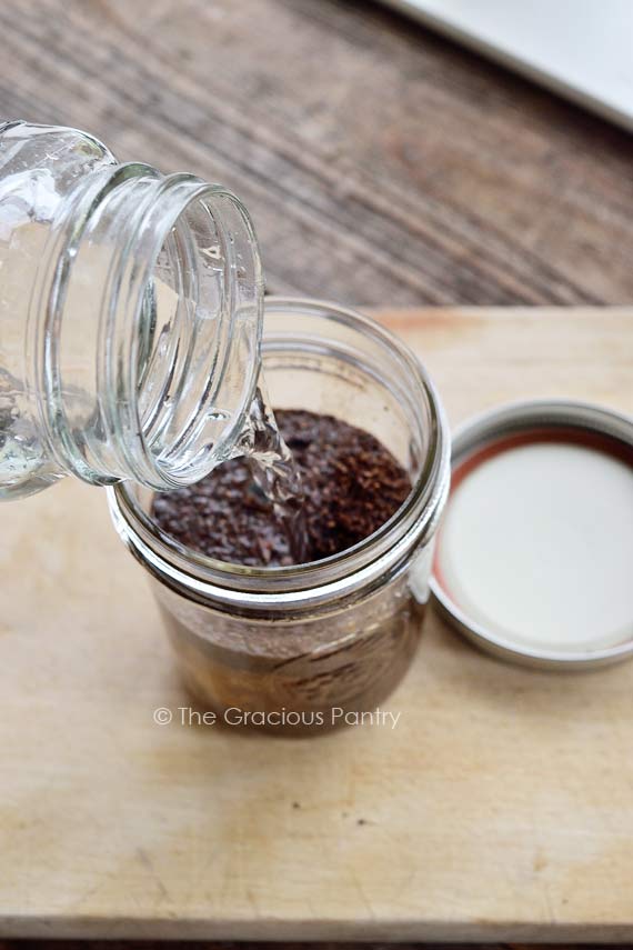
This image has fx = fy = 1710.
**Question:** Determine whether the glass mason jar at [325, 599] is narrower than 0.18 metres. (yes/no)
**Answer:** Yes

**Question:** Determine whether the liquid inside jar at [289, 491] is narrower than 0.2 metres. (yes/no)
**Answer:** Yes

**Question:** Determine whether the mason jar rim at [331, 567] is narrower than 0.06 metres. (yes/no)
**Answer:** No

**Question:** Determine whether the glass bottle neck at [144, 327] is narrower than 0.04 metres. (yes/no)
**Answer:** No

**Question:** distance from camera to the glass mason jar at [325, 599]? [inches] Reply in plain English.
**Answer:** In camera coordinates, the glass mason jar at [325, 599] has a depth of 17.1 inches.

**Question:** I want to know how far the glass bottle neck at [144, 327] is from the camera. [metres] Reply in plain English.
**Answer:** The distance from the camera to the glass bottle neck at [144, 327] is 0.416 metres.

